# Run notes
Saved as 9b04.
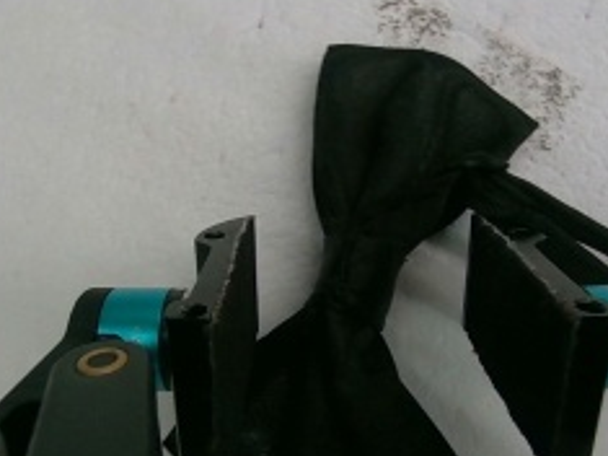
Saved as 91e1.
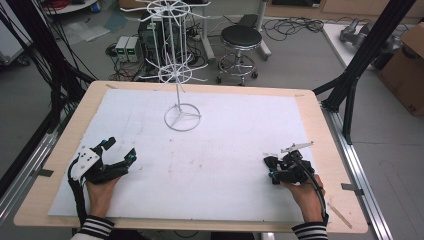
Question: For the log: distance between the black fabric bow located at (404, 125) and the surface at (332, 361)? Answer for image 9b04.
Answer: Just about 1.7 in.

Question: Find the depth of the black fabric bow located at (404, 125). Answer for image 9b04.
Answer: 4.0 in, roughly.

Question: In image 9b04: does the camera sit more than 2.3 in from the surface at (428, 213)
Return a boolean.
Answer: true

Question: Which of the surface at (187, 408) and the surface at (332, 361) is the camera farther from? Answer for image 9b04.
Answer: The surface at (332, 361), it's more distant.

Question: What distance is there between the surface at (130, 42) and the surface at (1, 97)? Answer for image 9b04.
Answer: Close to 1.3 in.

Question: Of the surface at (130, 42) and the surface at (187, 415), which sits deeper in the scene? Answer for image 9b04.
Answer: the surface at (130, 42)

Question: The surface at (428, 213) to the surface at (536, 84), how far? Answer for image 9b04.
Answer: That's roughly 2.1 in.

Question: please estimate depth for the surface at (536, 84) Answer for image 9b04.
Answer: About 5.1 in.

